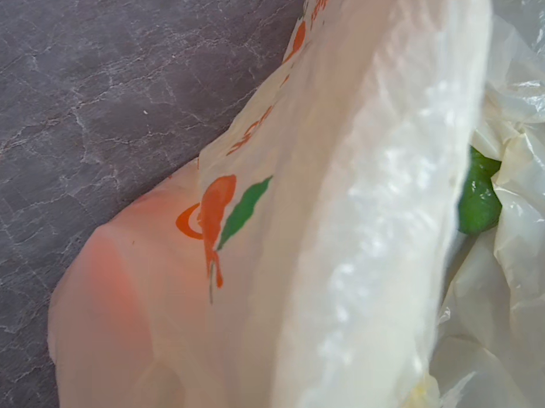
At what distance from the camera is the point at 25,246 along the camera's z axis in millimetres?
262

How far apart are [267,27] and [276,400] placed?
32.6 cm

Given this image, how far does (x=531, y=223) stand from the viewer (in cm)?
23.8

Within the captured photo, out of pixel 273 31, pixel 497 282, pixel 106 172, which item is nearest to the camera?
pixel 497 282

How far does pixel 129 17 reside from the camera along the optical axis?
0.327 m

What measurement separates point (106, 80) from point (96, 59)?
0.021 meters

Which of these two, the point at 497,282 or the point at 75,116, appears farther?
the point at 75,116

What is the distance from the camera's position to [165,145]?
29.3 cm

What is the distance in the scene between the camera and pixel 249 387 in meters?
0.070

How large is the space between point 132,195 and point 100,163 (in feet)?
0.111

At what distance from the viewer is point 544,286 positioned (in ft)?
0.770

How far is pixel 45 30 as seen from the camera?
12.40 inches

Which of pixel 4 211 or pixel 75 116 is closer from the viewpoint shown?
pixel 4 211

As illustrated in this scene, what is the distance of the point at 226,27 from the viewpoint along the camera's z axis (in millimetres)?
334

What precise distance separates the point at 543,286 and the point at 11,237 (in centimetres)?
33.0

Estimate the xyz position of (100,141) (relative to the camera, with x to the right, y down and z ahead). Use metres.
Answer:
(-0.126, -0.045, 0.290)

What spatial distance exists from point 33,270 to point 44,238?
0.77 inches

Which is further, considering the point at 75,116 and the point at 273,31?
the point at 273,31

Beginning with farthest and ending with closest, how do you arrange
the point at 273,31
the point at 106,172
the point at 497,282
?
the point at 273,31 → the point at 106,172 → the point at 497,282

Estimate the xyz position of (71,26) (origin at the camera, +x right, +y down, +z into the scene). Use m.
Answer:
(-0.169, -0.141, 0.319)

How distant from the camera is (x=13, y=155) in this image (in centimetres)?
28.0

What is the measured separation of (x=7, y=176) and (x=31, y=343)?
0.351 feet

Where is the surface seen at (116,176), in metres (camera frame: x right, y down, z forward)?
(-0.111, -0.020, 0.282)
